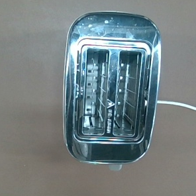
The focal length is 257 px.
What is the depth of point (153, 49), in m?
0.406
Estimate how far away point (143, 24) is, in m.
0.399
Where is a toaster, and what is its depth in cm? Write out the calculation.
Pixel: (113, 88)
Edges: (106, 163), (115, 12)
Size in pixels = √((115 − 106)² + (163 − 12)²) = 151 px
Physical size ≈ 24.8 cm
Distance = focal length × physical size ÷ size in pixels = 257 × 24.8 ÷ 151 = 42.2 cm
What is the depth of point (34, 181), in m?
0.640
